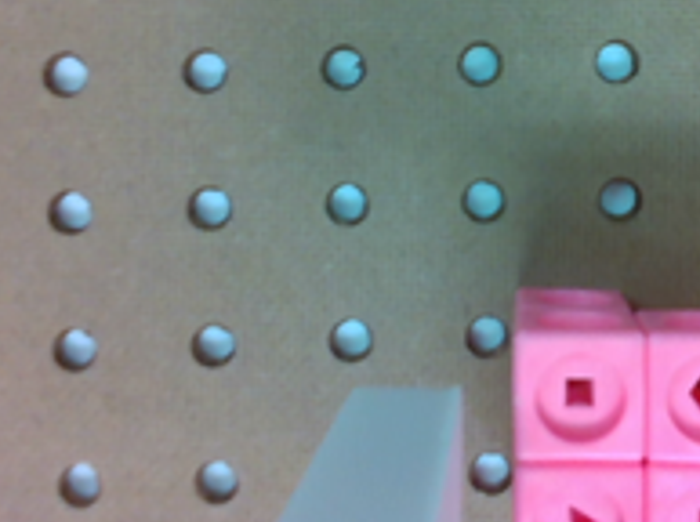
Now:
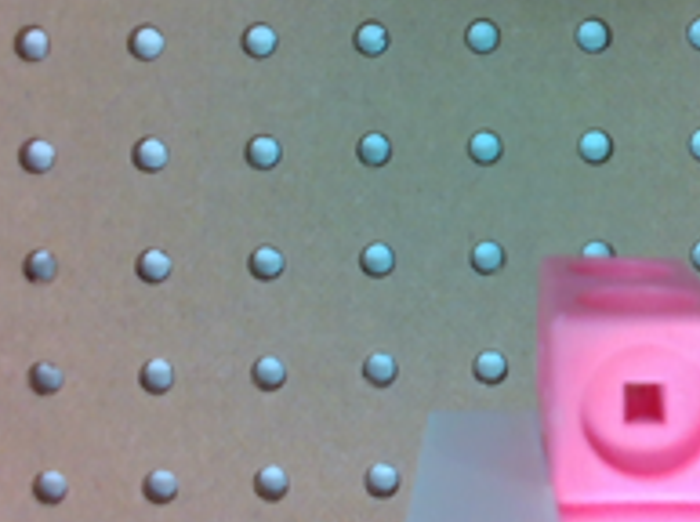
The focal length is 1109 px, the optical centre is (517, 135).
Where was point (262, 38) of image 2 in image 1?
[209, 68]
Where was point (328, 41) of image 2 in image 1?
[290, 72]
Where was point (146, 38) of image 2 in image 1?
[66, 69]
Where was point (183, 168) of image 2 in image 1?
[111, 229]
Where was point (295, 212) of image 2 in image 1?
[250, 281]
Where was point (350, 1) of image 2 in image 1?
[316, 22]
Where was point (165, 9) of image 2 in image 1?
[89, 33]
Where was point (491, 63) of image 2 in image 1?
[491, 97]
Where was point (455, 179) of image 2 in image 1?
[447, 240]
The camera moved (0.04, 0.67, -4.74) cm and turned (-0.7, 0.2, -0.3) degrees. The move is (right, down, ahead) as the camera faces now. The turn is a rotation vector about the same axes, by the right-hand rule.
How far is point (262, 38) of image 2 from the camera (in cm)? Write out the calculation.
Same point in image 1: (209, 68)
Lens distortion: small
Corrected for the turn = (209, 68) rotated by (0.7, -0.2, 0.3) degrees = (205, 53)
Shift in x = 205 - 262 = -57 px
Pixels from centre = 205 - 517 = -312 px
Depth = (focal length * move right - pixels from centre * move ahead) / shift = (1109 * 0.04 - (-312) * (-4.74)) / (-57) = (44.36 - 1478.88) / (-57) = -1434.52 / (-57) = 25.2 cm
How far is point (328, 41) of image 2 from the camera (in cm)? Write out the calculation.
Same point in image 1: (290, 72)
Lens distortion: small
Corrected for the turn = (290, 72) rotated by (0.7, -0.2, 0.3) degrees = (286, 57)
Shift in x = 286 - 328 = -42 px
Pixels from centre = 286 - 517 = -231 px
Depth = (focal length * move right - pixels from centre * move ahead) / shift = (1109 * 0.04 - (-231) * (-4.74)) / (-42) = (44.36 - 1094.94) / (-42) = -1050.58 / (-42) = 25.0 cm
